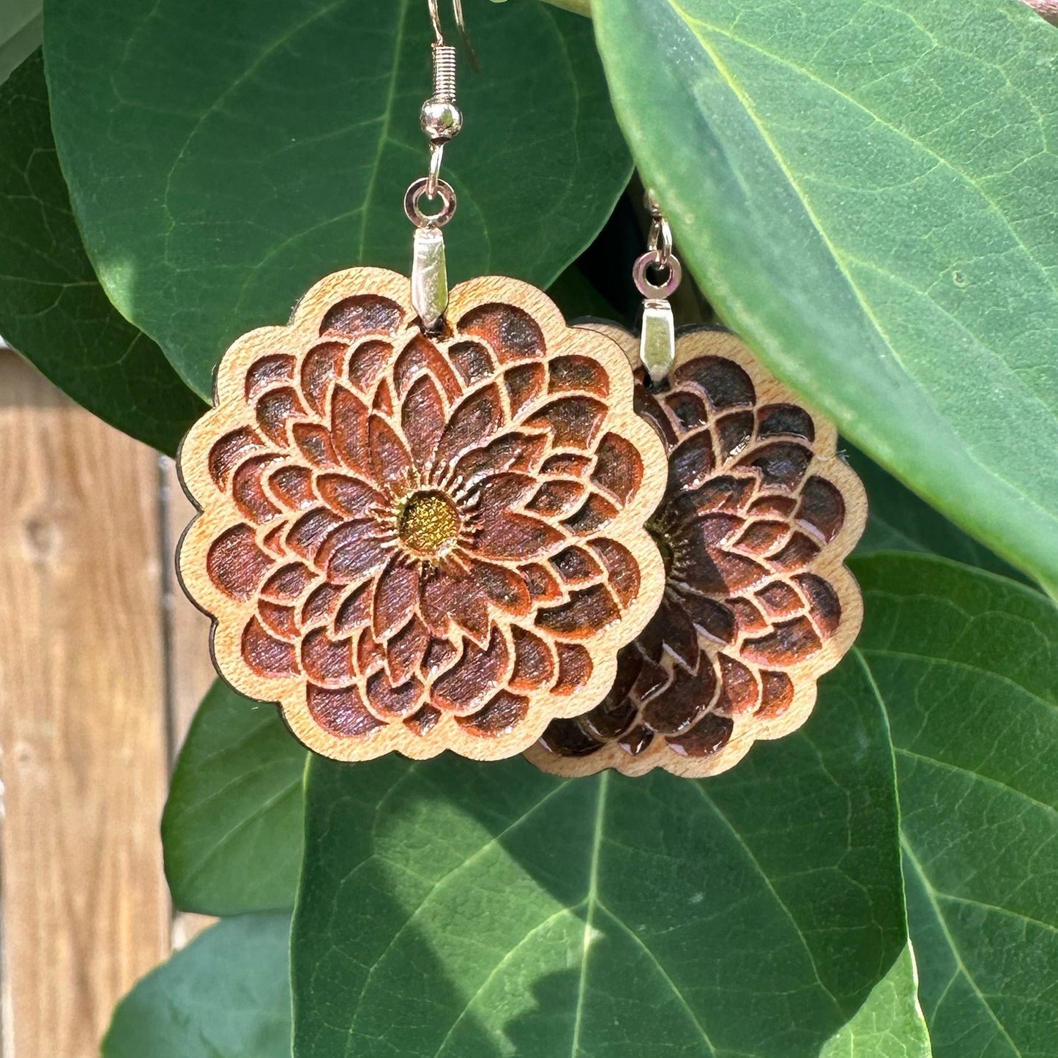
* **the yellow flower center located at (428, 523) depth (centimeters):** 13.2
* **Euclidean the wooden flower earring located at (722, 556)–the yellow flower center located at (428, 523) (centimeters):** 2.3
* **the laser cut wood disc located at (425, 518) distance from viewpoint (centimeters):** 13.2
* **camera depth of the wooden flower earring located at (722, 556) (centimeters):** 13.8
